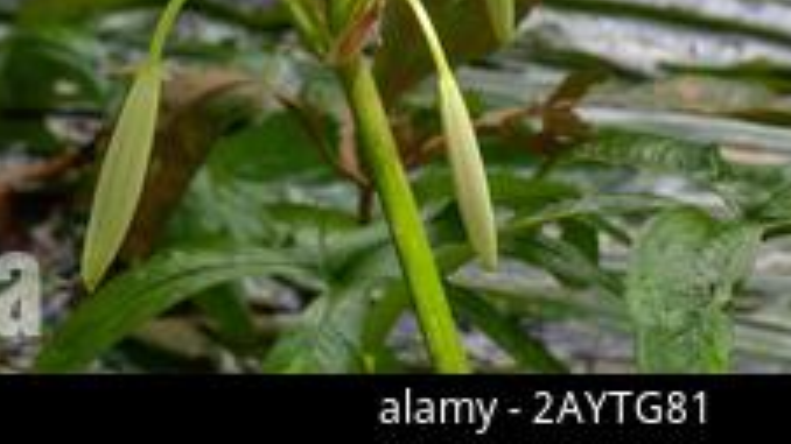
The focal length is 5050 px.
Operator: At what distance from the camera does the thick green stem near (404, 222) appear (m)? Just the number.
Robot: 1.62
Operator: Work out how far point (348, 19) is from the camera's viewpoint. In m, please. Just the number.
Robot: 1.63
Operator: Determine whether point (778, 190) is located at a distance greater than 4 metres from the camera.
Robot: No
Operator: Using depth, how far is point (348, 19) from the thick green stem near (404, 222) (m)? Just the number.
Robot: 0.07
